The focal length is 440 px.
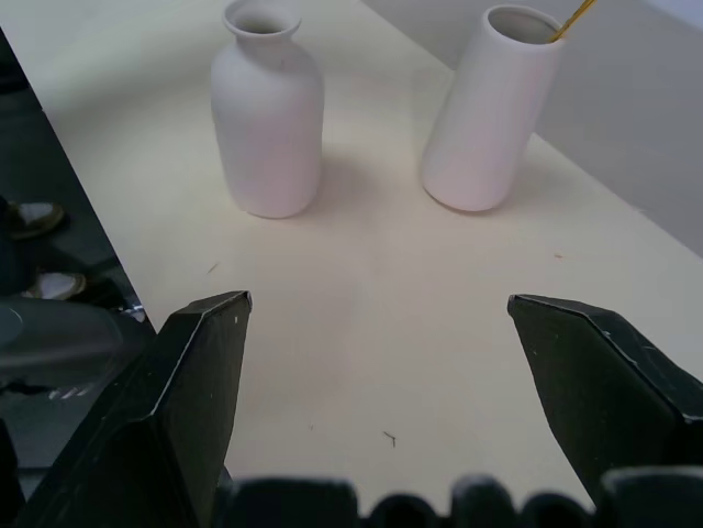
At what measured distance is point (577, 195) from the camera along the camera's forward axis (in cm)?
41.6

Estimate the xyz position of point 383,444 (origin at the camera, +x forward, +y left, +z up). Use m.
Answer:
(0.259, -0.023, -0.109)

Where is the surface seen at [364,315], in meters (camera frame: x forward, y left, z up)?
(0.311, -0.013, -0.037)

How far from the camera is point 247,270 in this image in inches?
12.65

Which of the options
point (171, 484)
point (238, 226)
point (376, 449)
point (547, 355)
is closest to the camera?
point (171, 484)

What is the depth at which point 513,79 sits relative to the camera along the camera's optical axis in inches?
10.83

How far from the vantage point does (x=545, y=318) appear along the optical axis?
87mm

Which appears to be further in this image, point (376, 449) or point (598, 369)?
point (376, 449)

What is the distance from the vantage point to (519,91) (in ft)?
0.926

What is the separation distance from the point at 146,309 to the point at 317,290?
0.118 metres

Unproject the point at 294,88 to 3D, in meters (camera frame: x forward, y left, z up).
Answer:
(0.266, 0.031, 0.108)

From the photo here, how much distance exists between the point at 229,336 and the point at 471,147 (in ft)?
0.902

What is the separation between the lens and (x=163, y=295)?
30.0cm

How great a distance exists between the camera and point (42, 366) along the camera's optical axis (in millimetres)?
457

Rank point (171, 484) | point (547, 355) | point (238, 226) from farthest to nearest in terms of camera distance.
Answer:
point (238, 226)
point (547, 355)
point (171, 484)

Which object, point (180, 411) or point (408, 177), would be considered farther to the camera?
point (408, 177)

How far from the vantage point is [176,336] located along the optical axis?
71 millimetres

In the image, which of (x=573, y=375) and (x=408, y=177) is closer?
(x=573, y=375)

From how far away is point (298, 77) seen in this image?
0.266 m

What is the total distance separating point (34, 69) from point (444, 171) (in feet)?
1.380

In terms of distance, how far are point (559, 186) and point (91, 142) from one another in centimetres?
43.6

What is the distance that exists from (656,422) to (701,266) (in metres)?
0.427
